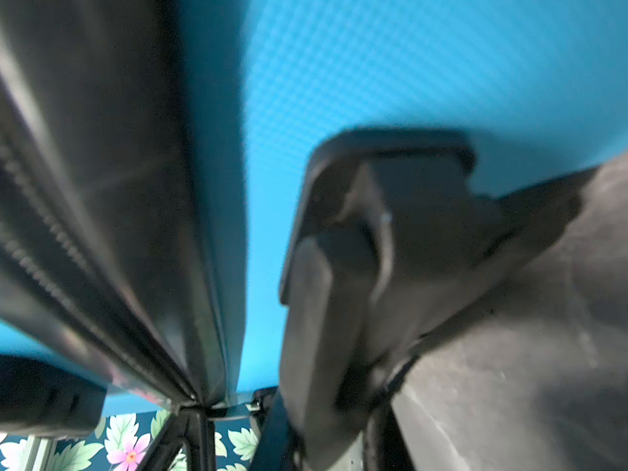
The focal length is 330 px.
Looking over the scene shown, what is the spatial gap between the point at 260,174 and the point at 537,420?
99 mm

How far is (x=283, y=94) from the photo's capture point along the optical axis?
4.6 cm

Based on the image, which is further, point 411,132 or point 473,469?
point 473,469

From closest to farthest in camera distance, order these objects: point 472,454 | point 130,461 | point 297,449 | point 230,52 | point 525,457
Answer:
point 230,52 → point 297,449 → point 525,457 → point 472,454 → point 130,461

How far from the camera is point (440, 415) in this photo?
139mm

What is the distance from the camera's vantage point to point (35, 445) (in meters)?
0.559

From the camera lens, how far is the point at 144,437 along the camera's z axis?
0.621 metres

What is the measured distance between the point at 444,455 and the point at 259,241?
4.94 inches

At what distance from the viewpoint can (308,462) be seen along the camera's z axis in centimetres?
8.1

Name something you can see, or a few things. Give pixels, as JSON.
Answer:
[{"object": "black handle", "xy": [367, 257]}]

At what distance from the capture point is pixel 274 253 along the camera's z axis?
6.9 cm

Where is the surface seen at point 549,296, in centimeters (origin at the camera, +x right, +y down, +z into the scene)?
(6.4, 1.5, 8.8)

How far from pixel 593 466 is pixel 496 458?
0.116 feet

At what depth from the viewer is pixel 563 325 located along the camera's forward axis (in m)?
0.085

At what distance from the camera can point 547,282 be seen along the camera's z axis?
0.089 m

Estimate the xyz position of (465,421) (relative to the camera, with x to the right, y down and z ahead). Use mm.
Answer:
(56, 63, 123)

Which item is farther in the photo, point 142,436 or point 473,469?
point 142,436

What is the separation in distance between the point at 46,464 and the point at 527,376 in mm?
750
